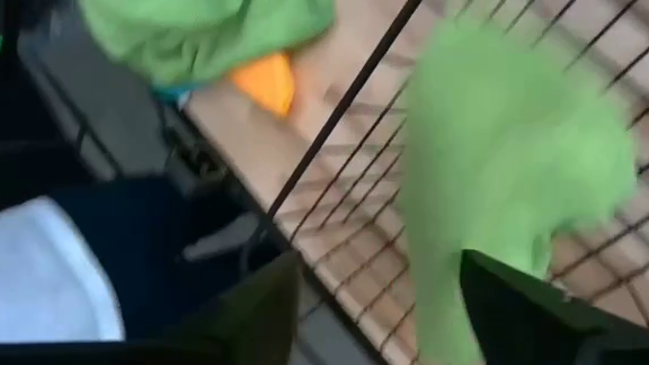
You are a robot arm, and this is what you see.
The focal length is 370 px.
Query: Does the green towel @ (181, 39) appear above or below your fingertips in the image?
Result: above
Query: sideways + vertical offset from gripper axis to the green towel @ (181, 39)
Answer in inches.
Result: left by 6.0 and up by 3.1
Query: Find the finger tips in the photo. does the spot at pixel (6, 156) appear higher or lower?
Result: higher
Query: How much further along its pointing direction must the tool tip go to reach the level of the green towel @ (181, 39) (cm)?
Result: 23.8
